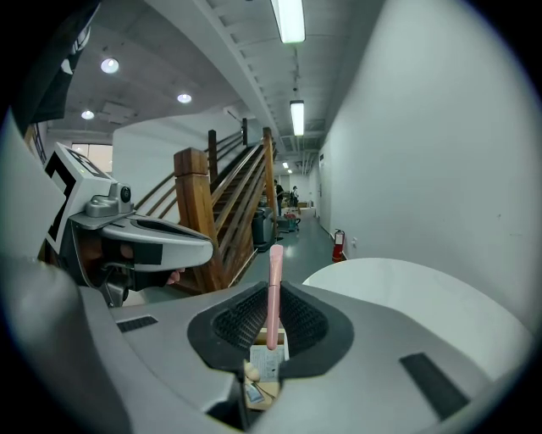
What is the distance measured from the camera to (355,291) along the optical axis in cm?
28.6

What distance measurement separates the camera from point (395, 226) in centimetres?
65.9

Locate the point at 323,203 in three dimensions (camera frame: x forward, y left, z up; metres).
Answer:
(3.144, -1.241, 0.419)

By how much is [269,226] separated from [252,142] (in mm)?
3692

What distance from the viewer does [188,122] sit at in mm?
1998

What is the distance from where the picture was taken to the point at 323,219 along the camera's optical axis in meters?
3.352

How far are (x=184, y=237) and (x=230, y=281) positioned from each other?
1.435 meters

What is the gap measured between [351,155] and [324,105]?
1.517 meters

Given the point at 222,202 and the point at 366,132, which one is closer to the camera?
the point at 366,132

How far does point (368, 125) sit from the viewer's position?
0.819m

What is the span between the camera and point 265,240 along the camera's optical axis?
2.224 m

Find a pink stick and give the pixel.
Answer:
(273, 288)

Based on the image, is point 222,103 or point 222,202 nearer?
point 222,202

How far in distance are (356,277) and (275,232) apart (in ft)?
7.848

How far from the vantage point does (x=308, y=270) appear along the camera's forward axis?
1648 mm

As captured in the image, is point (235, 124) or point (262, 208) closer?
point (262, 208)

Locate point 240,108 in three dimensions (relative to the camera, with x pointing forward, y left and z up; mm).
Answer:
(3425, 1146, 3689)

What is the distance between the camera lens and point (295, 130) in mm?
2341
